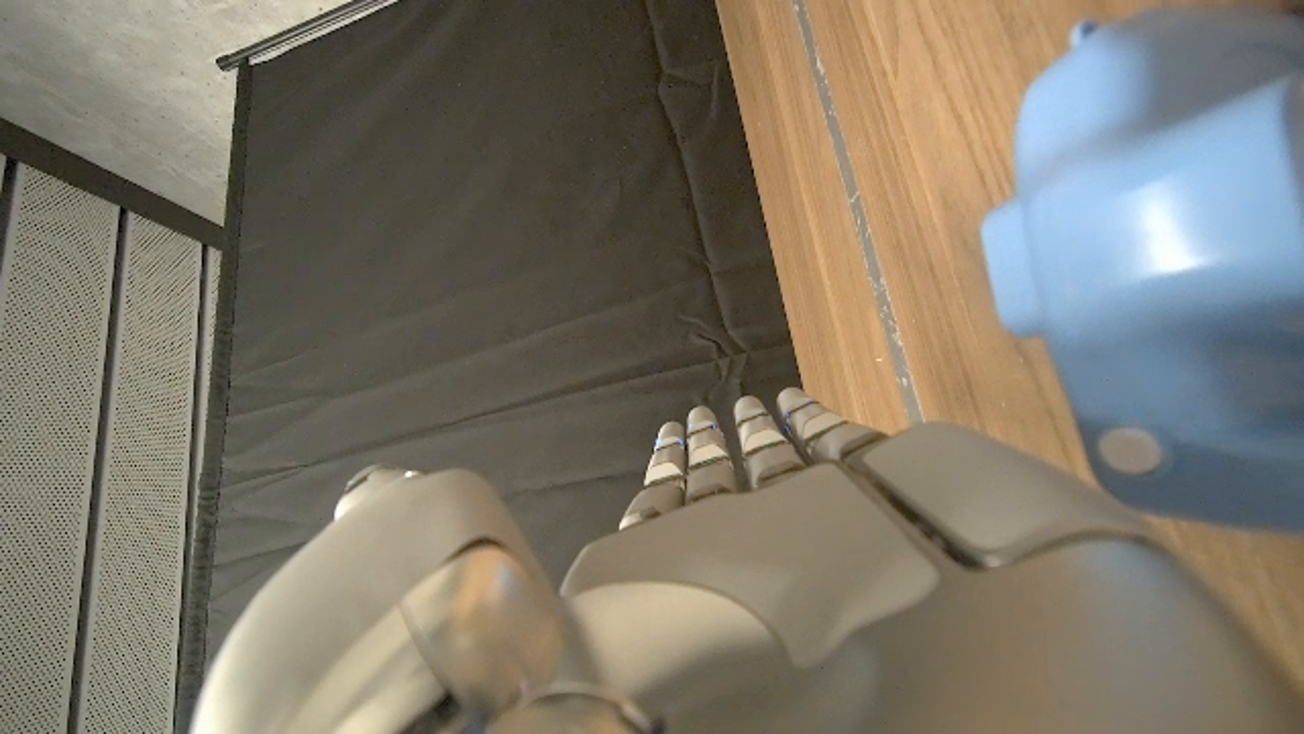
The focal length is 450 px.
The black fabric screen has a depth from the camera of 0.66 m.
